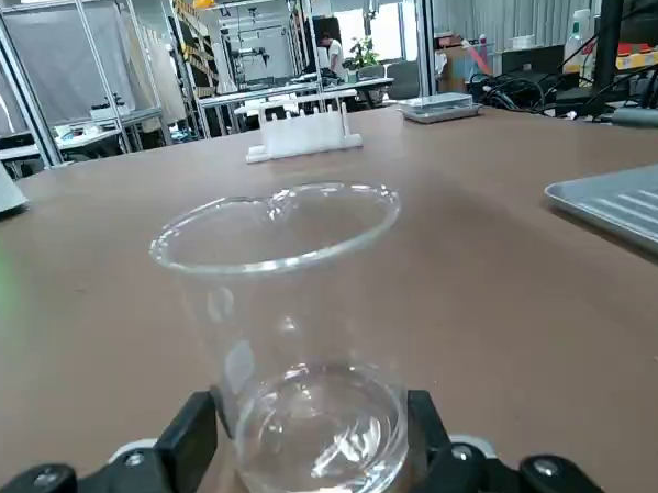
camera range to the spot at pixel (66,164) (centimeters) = 132
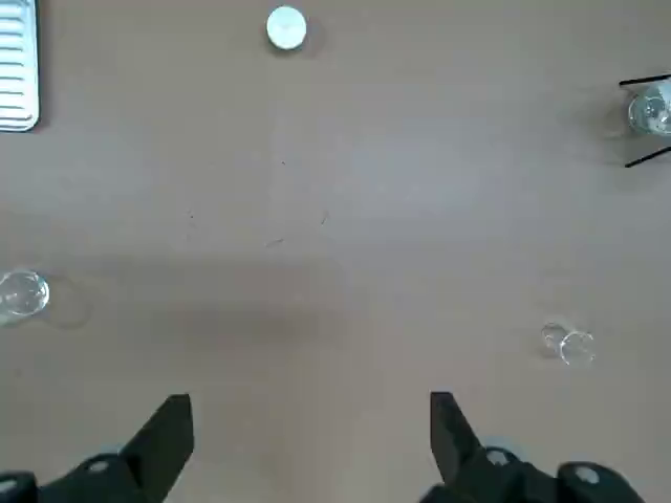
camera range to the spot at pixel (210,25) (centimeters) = 57
